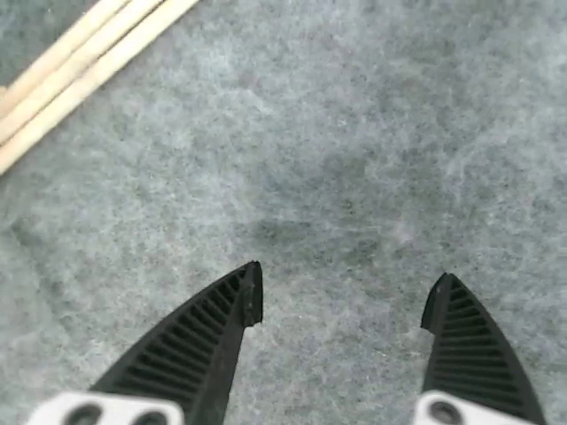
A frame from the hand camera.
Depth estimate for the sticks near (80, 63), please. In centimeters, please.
Close to 12.8cm.
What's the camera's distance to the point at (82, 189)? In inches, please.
5.3in.
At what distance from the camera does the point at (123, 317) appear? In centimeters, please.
Roughly 13.8cm from the viewpoint.
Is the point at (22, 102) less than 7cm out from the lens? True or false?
false
